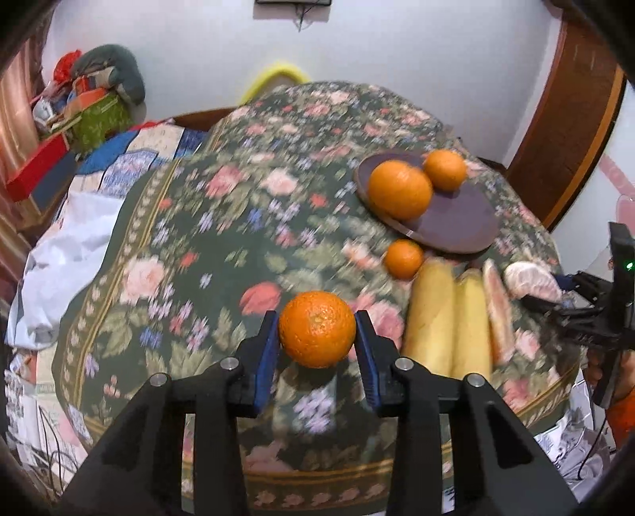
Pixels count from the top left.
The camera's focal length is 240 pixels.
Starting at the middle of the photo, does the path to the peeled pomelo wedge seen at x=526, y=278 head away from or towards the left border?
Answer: away from
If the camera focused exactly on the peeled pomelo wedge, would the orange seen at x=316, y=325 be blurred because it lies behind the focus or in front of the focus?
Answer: in front of the focus
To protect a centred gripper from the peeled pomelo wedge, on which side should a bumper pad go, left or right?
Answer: right
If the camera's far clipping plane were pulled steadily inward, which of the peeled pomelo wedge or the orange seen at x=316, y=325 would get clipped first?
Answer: the peeled pomelo wedge
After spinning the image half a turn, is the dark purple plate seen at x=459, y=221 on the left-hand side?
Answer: yes
